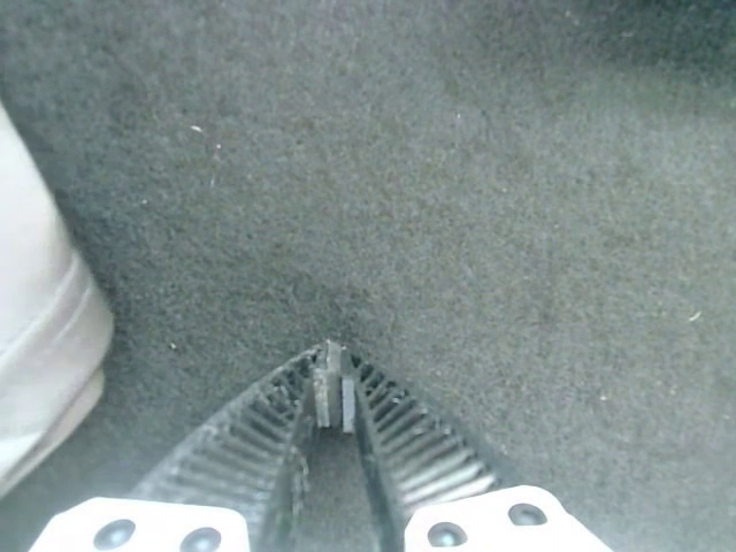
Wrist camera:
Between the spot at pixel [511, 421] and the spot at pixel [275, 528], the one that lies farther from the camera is the spot at pixel [511, 421].
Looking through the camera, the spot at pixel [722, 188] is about twelve centimetres away.
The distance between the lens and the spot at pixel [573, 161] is twelve centimetres.
